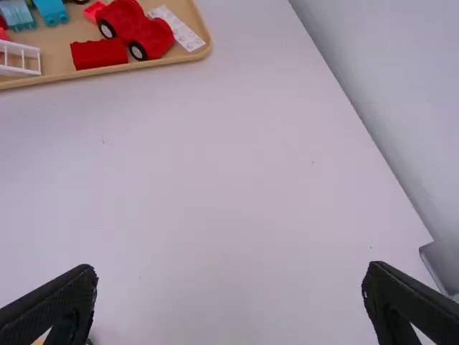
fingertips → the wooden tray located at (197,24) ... 0.427 metres
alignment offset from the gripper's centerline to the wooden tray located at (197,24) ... left: 0.053 metres and up: 0.094 metres
